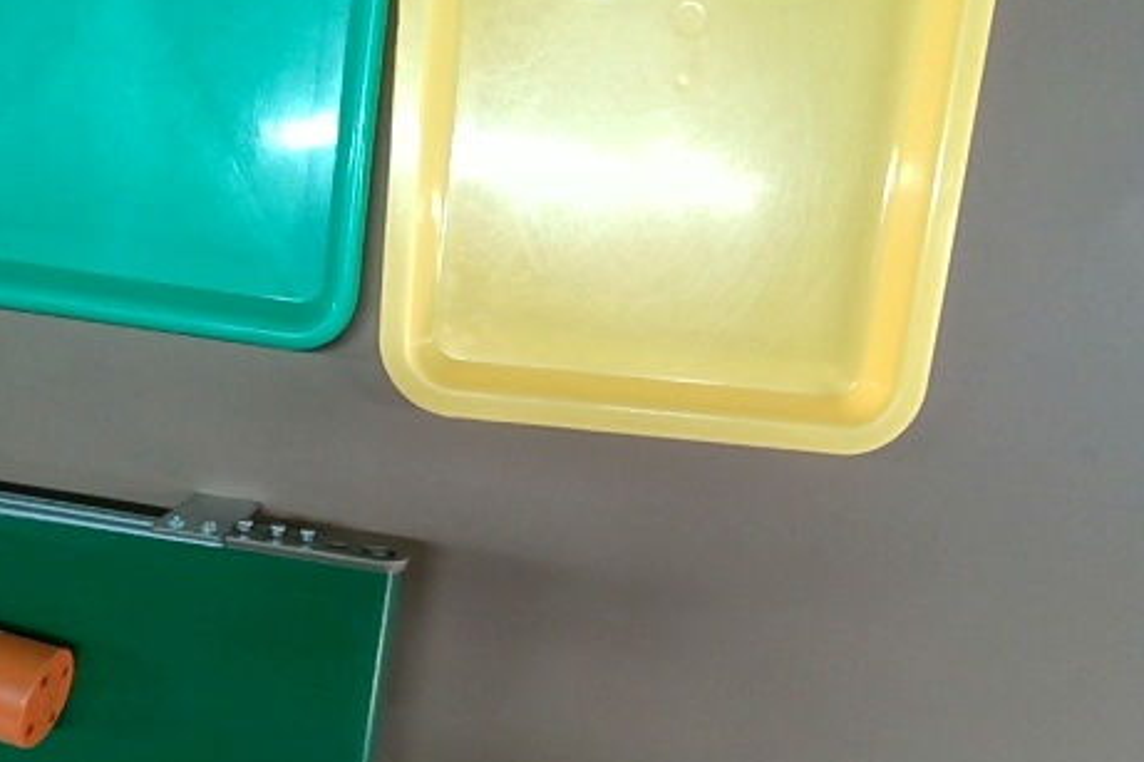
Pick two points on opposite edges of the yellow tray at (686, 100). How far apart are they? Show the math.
Actual size ≈ 26.3 cm
Opposite edges: (394, 125), (964, 161)
Size in pixels = sqrt((964 - 394)^2 + (161 - 125)^2) = 571 px
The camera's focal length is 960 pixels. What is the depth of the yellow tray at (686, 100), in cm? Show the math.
Distance = focal length * actual size / size in pixels = 960 * 26.3 / 571 = 44.2 cm
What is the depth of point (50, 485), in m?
0.494
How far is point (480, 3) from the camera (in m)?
0.448
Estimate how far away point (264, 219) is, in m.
0.468
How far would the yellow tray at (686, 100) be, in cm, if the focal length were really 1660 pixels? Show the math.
Distance = focal length * actual size / size in pixels = 1660 * 26.3 / 571 = 76.5 cm
